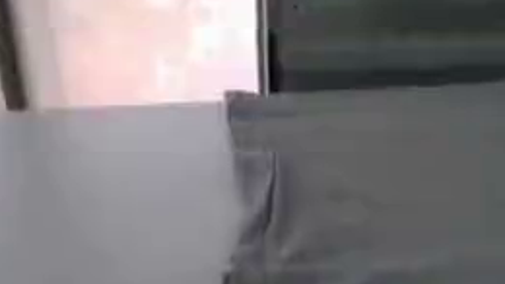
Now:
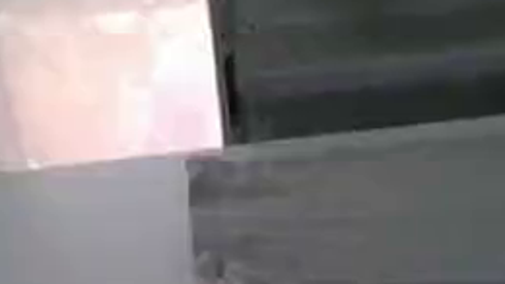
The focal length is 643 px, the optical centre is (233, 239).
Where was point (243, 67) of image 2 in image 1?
[286, 41]
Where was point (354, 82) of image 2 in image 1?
[388, 62]
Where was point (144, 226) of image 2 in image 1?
[198, 153]
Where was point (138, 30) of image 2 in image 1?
[186, 3]
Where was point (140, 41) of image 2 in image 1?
[187, 14]
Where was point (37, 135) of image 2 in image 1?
[82, 97]
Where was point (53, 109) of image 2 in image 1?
[99, 74]
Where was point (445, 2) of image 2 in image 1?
out of view
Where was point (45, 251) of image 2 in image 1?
[116, 166]
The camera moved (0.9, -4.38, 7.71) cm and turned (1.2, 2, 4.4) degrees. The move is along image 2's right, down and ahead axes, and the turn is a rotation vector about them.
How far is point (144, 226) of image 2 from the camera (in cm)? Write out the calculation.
Same point in image 1: (198, 153)
Lens distortion: small
Without the rotation = (198, 153) rotated by (-1.2, -2, -4.4) degrees = (170, 170)
Shift in y = 170 - 226 = -56 px
Pixels from centre = 170 - 239 = -69 px
Depth = (focal length · move down - pixels from centre · move ahead) / shift = (643 · (-4.38) - (-69) · 7.71) / (-56) = (-2816.34 - (-531.99)) / (-56) = -2284.35 / (-56) = 40.8 cm
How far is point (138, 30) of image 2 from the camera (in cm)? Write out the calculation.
Same point in image 1: (186, 3)
Lens distortion: small
Without the rotation = (186, 3) rotated by (-1.2, -2, -4.4) degrees = (146, 22)
Shift in x = 146 - 138 = 8 px, too small to triangulate
Depth ≈ 156.4 cm
